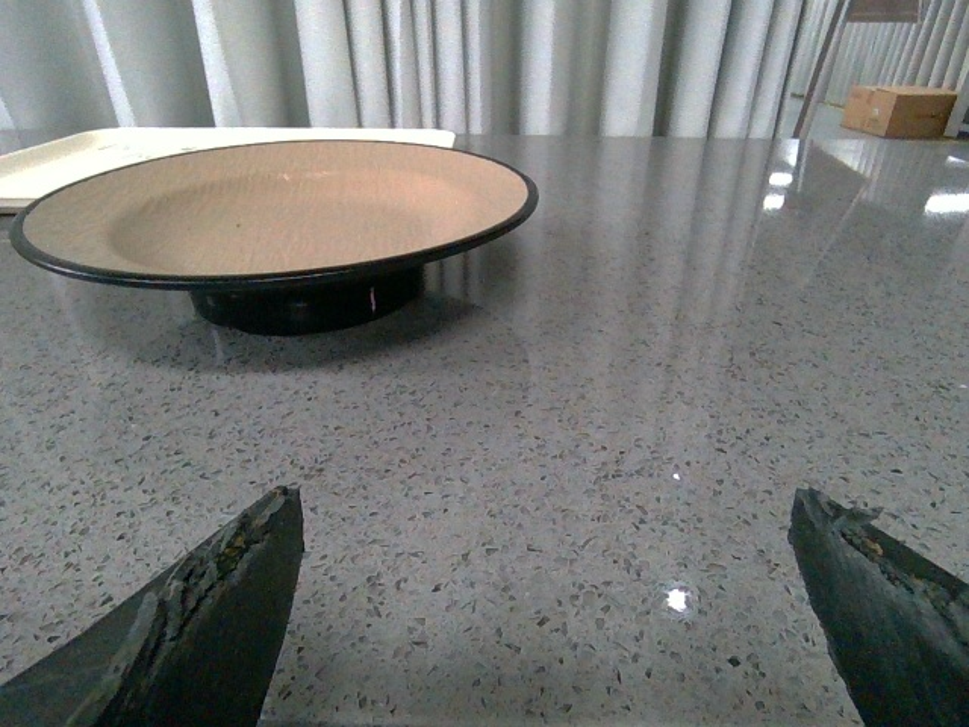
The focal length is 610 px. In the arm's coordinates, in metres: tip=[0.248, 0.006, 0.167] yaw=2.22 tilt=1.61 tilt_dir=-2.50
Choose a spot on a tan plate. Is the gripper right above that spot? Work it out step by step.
Tan plate: at (277, 212)
Where the gripper would land: (530, 682)
Error right in the image: about -0.122 m
Error up in the image: about 0.254 m
Image right, in the arm's axes = (cos(yaw), sin(yaw)) = (cos(2.22), sin(2.22)) = (-0.605, 0.797)
Image up, in the arm's axes = (-sin(yaw), cos(yaw)) = (-0.797, -0.605)
Move = error right * image right + error up * image up = -0.122 * (-0.605, 0.797) + 0.254 * (-0.797, -0.605) = (-0.129, -0.251) m
Target = tip + move = (0.248, 0.006) + (-0.129, -0.251) = (0.119, -0.245) m
Distance to move = sqrt((-0.129)^2 + (-0.251)^2) = 0.282 m
Lined up (within 0.02 m)? 0.282 >= 0.02, so no
